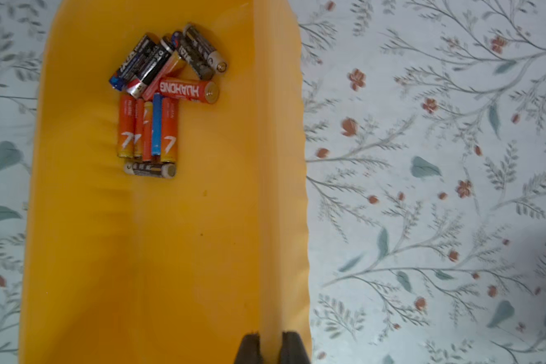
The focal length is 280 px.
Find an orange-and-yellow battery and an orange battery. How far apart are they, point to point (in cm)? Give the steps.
Orange-and-yellow battery: at (147, 106), depth: about 21.0 cm
Orange battery: at (125, 145), depth: about 20.6 cm
Difference across the image: about 3.2 cm
Depth difference = 21.0 - 20.6 = 0.4 cm
Distance = sqrt(difference across the image^2 + depth difference^2) = sqrt(3.2^2 + 0.4^2) = 3.2 cm
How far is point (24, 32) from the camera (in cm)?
20.4
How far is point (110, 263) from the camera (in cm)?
19.8
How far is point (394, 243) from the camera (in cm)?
24.4
